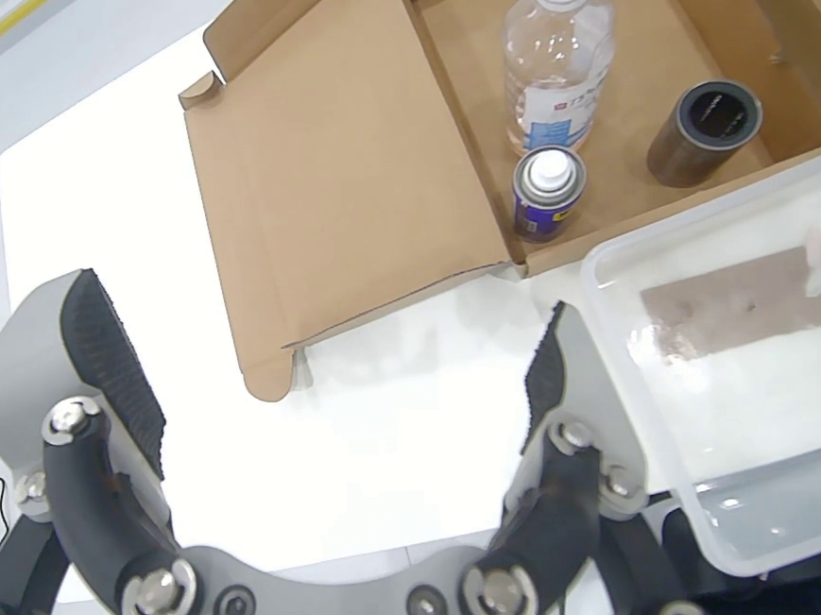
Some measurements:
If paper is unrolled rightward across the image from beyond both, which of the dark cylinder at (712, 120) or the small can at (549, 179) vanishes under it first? the small can
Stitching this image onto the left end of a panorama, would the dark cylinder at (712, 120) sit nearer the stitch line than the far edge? yes
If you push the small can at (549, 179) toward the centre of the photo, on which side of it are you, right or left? right
